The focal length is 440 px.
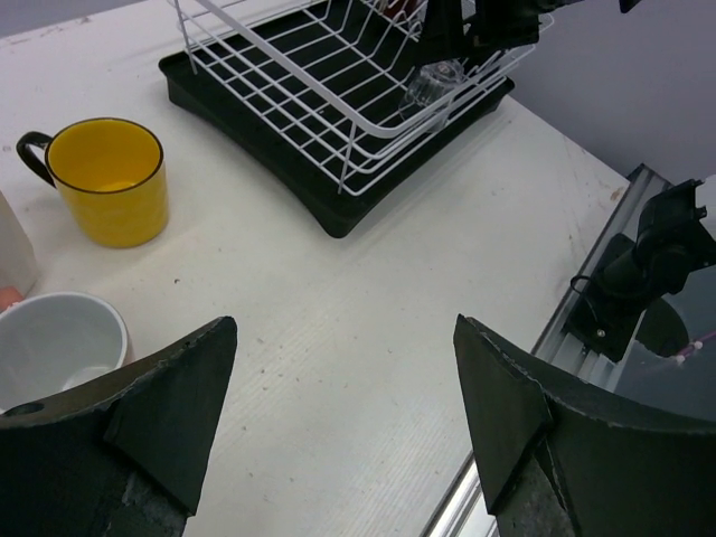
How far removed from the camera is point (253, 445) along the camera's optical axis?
354 mm

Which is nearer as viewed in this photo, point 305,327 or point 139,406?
point 139,406

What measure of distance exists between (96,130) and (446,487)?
43.9cm

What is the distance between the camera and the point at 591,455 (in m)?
0.066

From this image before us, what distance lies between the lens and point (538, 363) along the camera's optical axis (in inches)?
3.93

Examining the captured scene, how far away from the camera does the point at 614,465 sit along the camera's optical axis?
6.0 centimetres

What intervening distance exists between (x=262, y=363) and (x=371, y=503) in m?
0.150

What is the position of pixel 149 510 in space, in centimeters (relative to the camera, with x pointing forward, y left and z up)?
(9.3, 4.6, -5.1)

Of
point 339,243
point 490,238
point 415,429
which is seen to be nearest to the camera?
point 415,429

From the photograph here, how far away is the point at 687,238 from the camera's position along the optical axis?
0.413 m

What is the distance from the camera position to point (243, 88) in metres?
0.500

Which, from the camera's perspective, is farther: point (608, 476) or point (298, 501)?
point (298, 501)

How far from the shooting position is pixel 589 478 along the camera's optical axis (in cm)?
6.7

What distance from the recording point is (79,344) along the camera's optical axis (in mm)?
317

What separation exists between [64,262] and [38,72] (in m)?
0.266

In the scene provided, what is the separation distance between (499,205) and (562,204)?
4.25 inches

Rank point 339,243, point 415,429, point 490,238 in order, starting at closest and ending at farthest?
point 415,429
point 339,243
point 490,238

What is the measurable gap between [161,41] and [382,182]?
14.49 inches

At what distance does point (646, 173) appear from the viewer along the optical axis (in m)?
0.708

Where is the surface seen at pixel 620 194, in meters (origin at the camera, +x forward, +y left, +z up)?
(0.670, -0.396, 0.121)

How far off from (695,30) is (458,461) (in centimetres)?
64.0

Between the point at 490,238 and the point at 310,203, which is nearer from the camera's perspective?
the point at 310,203

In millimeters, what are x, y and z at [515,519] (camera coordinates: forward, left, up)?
(95, -33, -54)
